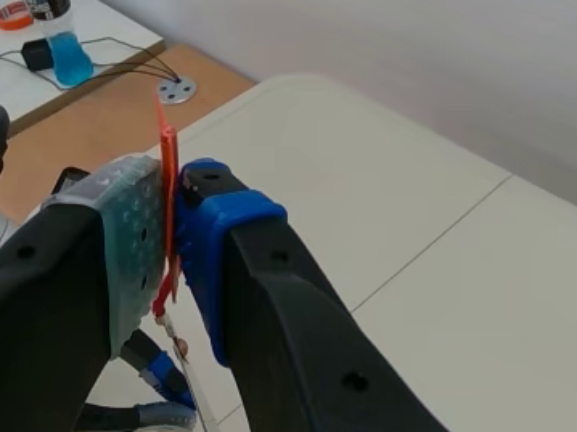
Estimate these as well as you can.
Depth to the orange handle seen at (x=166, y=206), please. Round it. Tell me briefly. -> 13 centimetres.
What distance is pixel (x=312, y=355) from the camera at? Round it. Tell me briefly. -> Depth: 7 centimetres.
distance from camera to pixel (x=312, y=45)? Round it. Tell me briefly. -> The depth is 89 centimetres.
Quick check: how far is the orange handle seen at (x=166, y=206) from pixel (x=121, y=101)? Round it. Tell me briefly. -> About 97 centimetres, straight-line.
